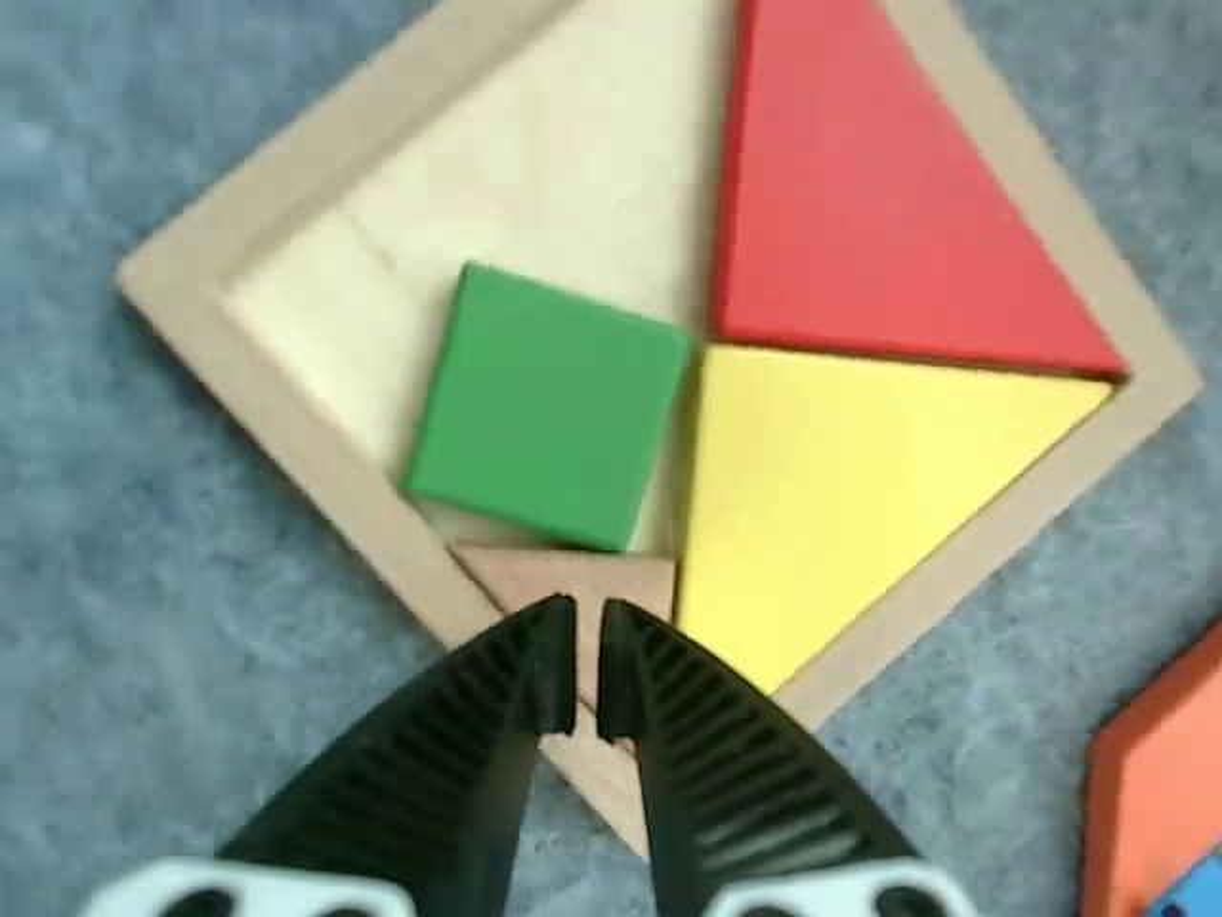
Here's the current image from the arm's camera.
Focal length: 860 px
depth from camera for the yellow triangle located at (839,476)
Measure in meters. 0.14 meters
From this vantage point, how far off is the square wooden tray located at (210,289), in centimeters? 12 centimeters
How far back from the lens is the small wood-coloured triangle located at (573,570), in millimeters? 138 millimeters
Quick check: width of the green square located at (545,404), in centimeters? 4 centimeters
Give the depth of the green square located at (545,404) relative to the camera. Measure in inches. 5 inches
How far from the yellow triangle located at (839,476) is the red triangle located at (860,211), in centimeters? 4 centimeters
